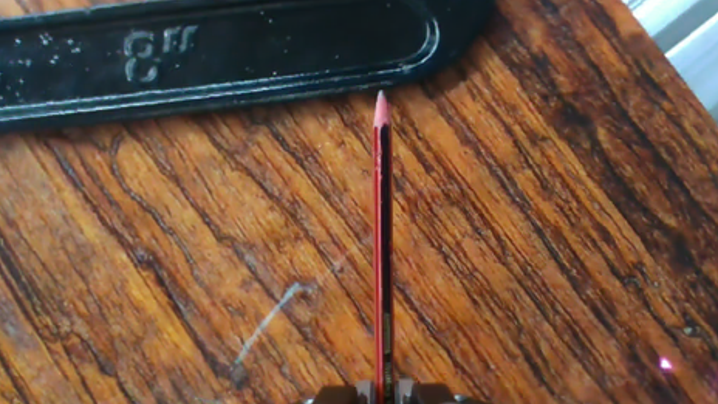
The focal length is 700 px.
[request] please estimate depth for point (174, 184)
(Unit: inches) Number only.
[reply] 11.8
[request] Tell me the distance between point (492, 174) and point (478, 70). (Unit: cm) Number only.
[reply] 4.5
